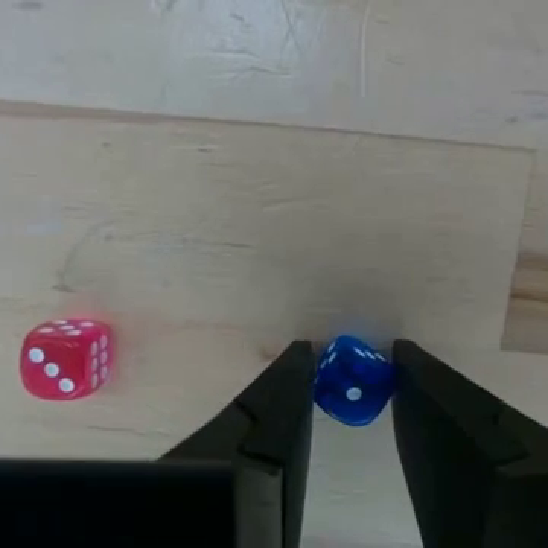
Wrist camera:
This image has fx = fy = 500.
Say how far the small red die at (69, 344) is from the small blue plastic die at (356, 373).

5.8 cm

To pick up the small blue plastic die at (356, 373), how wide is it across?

1.6 cm

